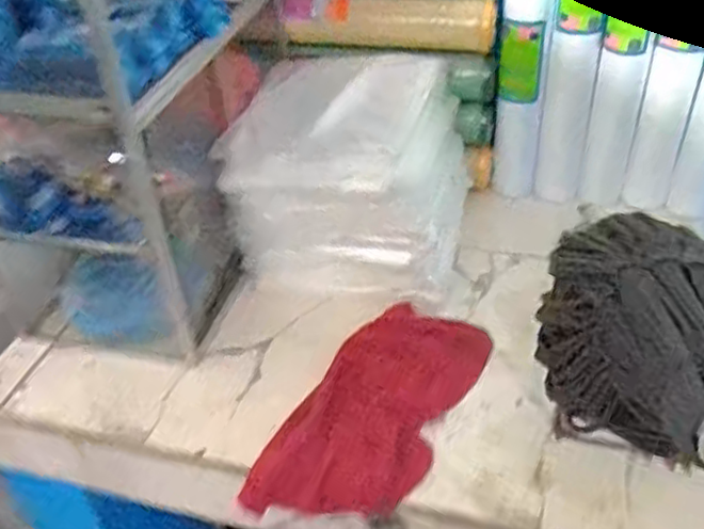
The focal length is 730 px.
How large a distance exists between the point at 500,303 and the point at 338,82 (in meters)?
0.324

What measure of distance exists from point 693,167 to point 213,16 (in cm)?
64.7

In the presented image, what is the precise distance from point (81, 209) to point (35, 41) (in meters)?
0.187

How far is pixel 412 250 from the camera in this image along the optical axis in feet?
2.699

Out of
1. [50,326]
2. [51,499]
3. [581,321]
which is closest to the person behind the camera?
[581,321]

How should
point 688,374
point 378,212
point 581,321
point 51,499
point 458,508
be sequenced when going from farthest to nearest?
point 51,499, point 378,212, point 458,508, point 581,321, point 688,374

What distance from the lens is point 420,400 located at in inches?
30.04

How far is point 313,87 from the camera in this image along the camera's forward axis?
2.761ft

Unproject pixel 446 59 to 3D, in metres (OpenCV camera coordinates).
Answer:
(0.120, -0.261, 0.929)

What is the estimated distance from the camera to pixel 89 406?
0.813m

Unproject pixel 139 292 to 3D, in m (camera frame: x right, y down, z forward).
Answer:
(-0.237, 0.031, 0.816)

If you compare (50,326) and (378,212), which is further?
(50,326)

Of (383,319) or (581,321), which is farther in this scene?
(383,319)

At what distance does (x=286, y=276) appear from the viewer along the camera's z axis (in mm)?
883

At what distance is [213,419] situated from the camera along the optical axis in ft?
2.558

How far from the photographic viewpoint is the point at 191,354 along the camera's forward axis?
0.822 meters

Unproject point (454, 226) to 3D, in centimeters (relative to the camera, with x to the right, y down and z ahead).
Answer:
(12.6, -4.6, 89.5)

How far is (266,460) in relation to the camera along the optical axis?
0.723 meters

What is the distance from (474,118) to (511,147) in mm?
69

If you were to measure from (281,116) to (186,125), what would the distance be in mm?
110

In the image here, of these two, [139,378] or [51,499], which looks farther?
[51,499]

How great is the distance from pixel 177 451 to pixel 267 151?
33.5 centimetres

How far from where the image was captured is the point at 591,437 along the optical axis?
73.2cm
